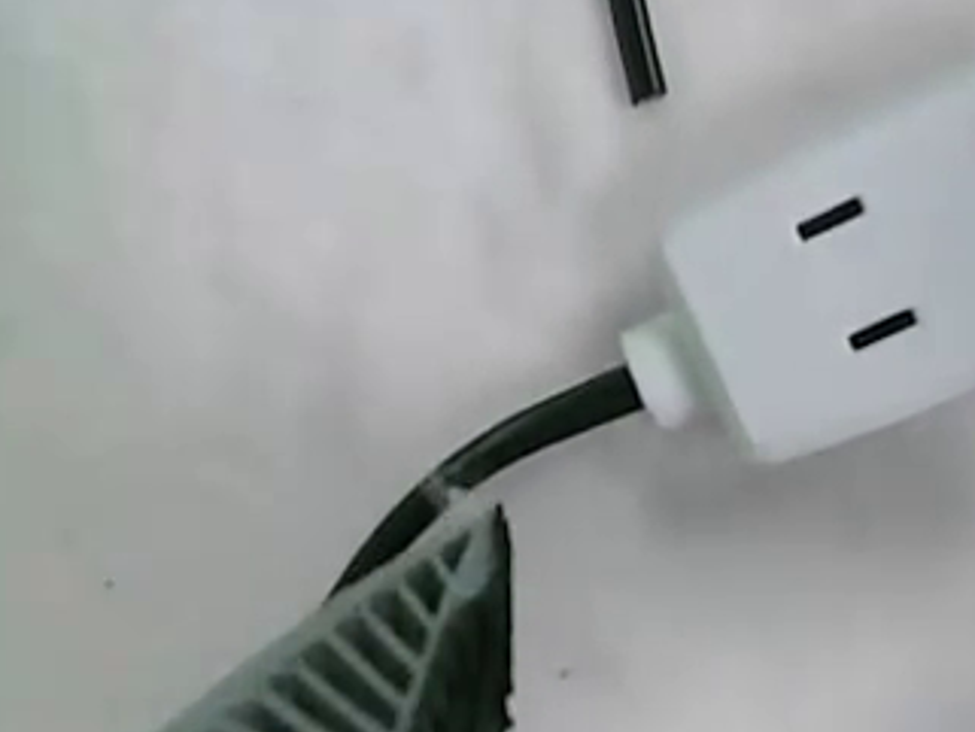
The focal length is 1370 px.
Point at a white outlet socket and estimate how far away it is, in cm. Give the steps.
Position in the image: (909, 280)
Opposite edges: (833, 133), (958, 397)
Size in the image = √((958 − 833)² + (397 − 133)²) = 292 px
Real size ≈ 2.8 cm
Depth = focal length × real size ÷ size in the image = 1370 × 2.8 ÷ 292 = 13.1 cm
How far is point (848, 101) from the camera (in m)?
0.149
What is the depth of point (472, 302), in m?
0.155
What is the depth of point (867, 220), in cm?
13.1
